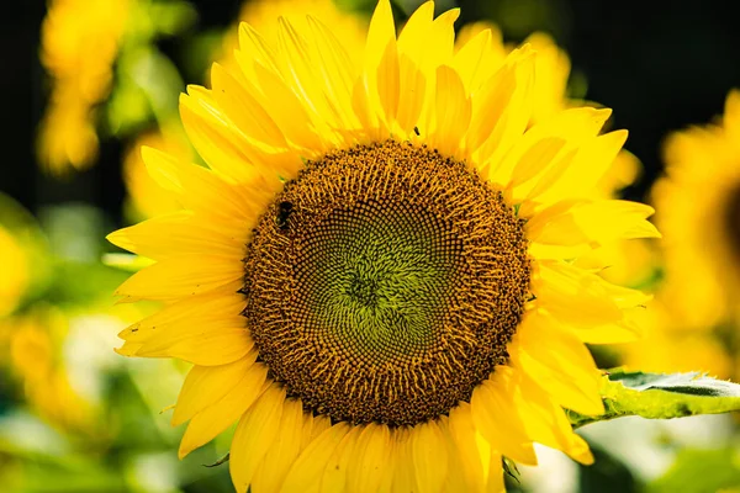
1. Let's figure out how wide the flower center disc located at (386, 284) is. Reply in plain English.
From the image, the width of the flower center disc located at (386, 284) is estimated at 12.0 cm.
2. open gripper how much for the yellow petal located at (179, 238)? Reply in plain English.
To fit around the yellow petal located at (179, 238), the fingers should spread 1.8 cm.
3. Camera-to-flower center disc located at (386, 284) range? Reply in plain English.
In camera coordinates, the flower center disc located at (386, 284) has a depth of 60.7 cm.
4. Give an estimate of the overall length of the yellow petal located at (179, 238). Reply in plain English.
Measured end to end, the yellow petal located at (179, 238) is approximately 5.8 cm.
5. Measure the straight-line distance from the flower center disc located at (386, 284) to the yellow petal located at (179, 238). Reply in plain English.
A straight line from the flower center disc located at (386, 284) to the yellow petal located at (179, 238) would be 8.9 cm long.
